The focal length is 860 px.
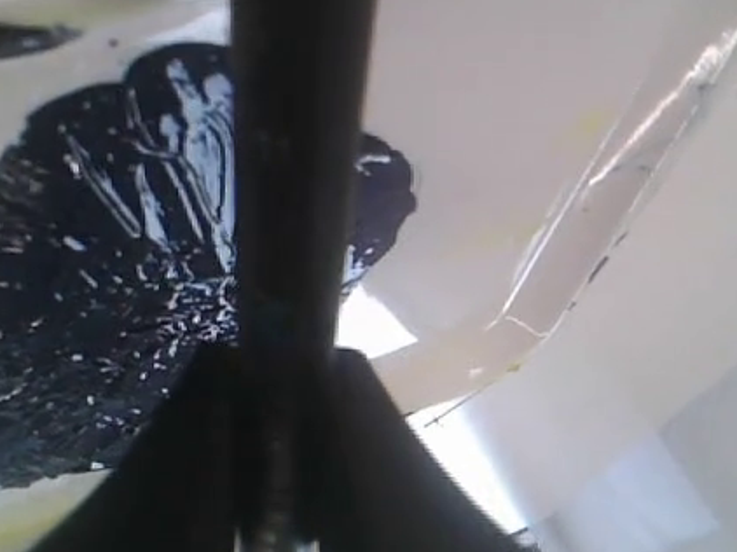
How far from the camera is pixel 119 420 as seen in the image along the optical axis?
18.1cm

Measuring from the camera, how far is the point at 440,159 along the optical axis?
0.167 meters

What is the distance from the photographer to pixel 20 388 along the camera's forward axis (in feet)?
0.514

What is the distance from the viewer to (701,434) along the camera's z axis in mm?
538

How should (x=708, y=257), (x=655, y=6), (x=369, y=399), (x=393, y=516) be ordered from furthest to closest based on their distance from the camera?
1. (x=708, y=257)
2. (x=655, y=6)
3. (x=369, y=399)
4. (x=393, y=516)

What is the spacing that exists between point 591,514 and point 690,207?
359 mm

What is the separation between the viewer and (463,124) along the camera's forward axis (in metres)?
0.162

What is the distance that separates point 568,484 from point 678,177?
274 mm

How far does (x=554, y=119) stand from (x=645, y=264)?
110mm

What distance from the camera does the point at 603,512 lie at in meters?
0.583

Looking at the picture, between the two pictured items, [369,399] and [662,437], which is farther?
[662,437]

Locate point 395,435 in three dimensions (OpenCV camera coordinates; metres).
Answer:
(0.003, 0.017, 0.093)

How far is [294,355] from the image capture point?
10.2cm

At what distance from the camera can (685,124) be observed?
0.693ft

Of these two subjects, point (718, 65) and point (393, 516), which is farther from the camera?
point (718, 65)

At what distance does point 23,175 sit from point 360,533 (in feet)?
0.245

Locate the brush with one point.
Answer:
(290, 103)

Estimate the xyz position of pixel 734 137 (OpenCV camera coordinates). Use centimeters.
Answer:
(9.4, -3.6, 23.2)
